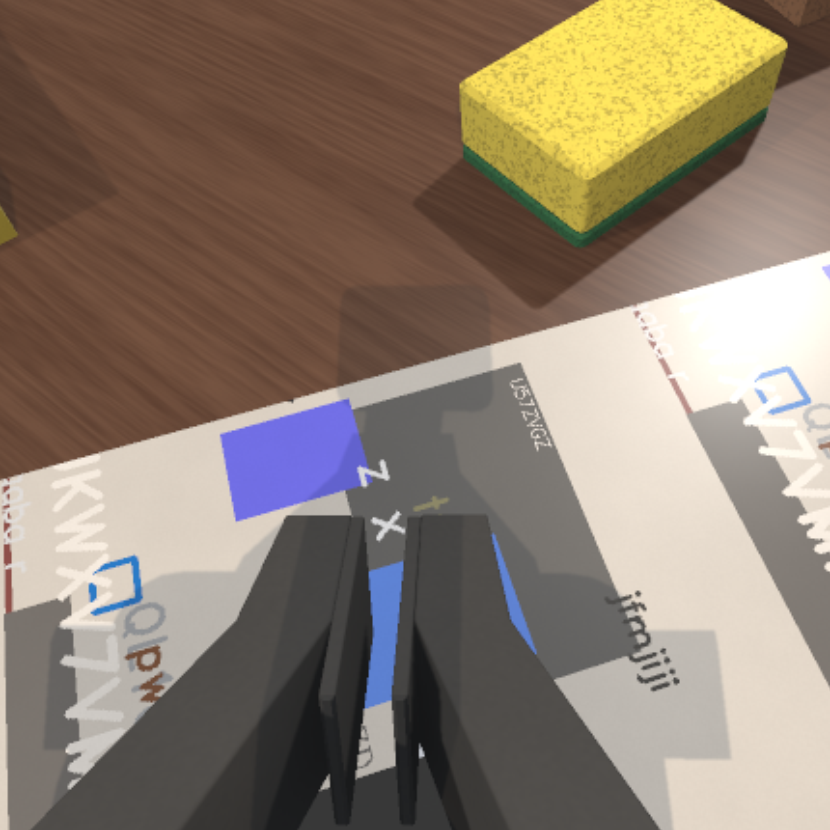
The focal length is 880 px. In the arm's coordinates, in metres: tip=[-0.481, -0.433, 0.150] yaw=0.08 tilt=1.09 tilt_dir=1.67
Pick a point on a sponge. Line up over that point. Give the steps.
Sponge: at (618, 103)
Going straight down, the gripper lands at: (445, 755)
Gap right in the picture ≈ 0.053 m
Gap up in the picture ≈ 0.181 m
Picture right, in the arm's axes = (cos(yaw), sin(yaw)) = (cos(0.08), sin(0.08)) = (0.997, 0.080)
Picture up, in the arm's axes = (-sin(yaw), cos(yaw)) = (-0.080, 0.997)
Move = gap right × picture right + gap up × picture up = 0.053 × (0.997, 0.080) + 0.181 × (-0.080, 0.997) = (0.038, 0.185) m
Goal = tip + move = (-0.481, -0.433) + (0.038, 0.185) = (-0.443, -0.248) m
Length of the move = √(0.038² + 0.185²) = 0.189 m
Lined up before the move (within 0.02 m)? 0.189 ≥ 0.02, so no
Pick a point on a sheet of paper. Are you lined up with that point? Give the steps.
Sheet of paper: at (647, 560)
Going straight down, the gripper lands at: (445, 755)
Gap right in the picture ≈ 0.051 m
Gap up in the picture ≈ 0.046 m
Picture right, in the arm's axes = (cos(yaw), sin(yaw)) = (cos(0.08), sin(0.08)) = (0.997, 0.080)
Picture up, in the arm's axes = (-sin(yaw), cos(yaw)) = (-0.080, 0.997)
Move = gap right × picture right + gap up × picture up = 0.051 × (0.997, 0.080) + 0.046 × (-0.080, 0.997) = (0.047, 0.050) m
Goal = tip + move = (-0.481, -0.433) + (0.047, 0.050) = (-0.434, -0.383) m
Length of the move = √(0.047² + 0.050²) = 0.069 m
Lined up (within 0.02 m)? 0.069 ≥ 0.02, so no
